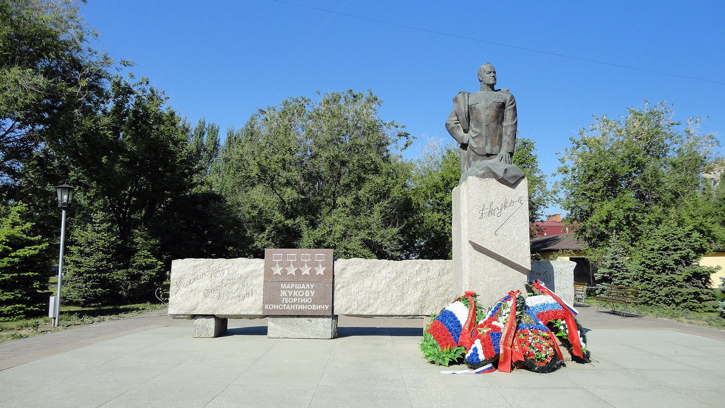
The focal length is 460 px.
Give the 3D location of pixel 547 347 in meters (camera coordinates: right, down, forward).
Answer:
(2.41, 1.87, 5.97)

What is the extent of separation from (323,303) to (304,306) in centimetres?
36

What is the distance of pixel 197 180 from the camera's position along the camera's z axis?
2723cm

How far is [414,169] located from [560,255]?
10.6 metres

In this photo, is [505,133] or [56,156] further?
[56,156]

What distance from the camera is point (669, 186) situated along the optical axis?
81.0 ft

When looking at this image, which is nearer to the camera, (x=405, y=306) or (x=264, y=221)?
(x=405, y=306)

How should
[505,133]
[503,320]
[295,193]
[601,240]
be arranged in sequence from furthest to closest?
[601,240]
[295,193]
[505,133]
[503,320]

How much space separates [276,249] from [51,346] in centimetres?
437

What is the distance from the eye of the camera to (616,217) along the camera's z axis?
23.9 m

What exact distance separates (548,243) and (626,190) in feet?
25.0

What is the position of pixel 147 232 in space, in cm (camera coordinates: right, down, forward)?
(-993, 132, 2114)

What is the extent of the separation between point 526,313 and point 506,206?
63.6 inches

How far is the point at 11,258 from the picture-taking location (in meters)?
12.2

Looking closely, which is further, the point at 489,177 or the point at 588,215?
the point at 588,215

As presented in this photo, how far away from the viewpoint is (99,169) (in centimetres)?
1816

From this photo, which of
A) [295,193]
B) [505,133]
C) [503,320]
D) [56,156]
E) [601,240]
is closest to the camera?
[503,320]

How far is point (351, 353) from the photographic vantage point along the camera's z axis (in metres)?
7.24

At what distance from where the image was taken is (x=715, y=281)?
24703 millimetres

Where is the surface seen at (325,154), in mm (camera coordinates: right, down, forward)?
(-1820, -2430, 22406)

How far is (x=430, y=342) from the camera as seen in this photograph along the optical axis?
665 cm

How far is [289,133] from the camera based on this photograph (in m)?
23.4

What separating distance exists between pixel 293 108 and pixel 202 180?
687 centimetres
